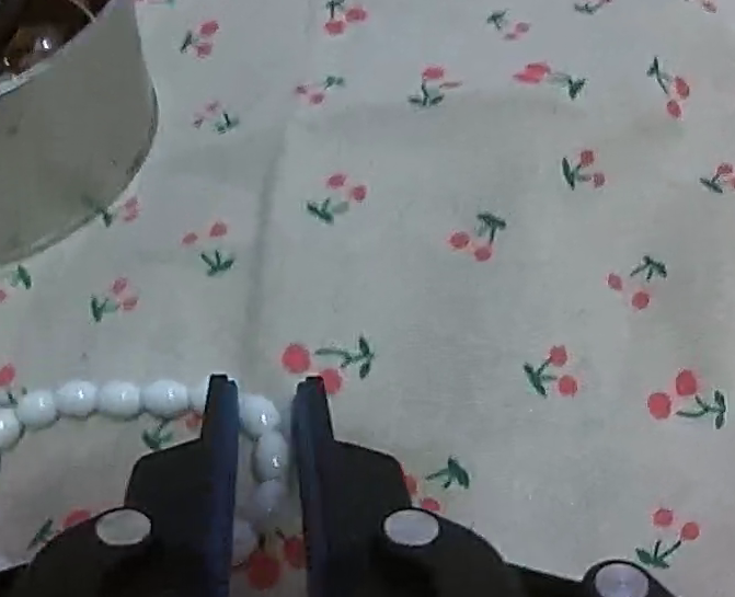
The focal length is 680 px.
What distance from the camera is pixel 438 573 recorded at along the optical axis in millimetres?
74

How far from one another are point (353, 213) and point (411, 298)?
0.079ft

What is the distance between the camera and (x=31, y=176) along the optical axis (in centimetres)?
14.0

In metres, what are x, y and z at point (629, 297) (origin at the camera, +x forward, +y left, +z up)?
(0.145, -0.059, -0.001)

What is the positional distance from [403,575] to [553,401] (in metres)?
0.069

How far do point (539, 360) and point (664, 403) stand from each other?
0.030 meters

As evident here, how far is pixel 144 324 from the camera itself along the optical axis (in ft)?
0.468

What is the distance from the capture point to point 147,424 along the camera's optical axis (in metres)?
0.133

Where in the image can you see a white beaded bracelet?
(89,400)

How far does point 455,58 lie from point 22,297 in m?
0.128

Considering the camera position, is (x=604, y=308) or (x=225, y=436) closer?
(x=225, y=436)

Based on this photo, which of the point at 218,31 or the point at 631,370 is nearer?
the point at 631,370

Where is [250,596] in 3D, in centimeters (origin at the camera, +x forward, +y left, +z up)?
(11.1, 1.9, -5.4)

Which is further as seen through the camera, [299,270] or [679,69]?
[679,69]

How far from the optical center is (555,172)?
0.505 ft

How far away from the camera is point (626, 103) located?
16.2 cm

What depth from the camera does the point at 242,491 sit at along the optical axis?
0.400 feet

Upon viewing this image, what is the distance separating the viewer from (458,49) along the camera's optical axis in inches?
6.91

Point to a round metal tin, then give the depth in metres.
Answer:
(2, 157), 0.132 metres
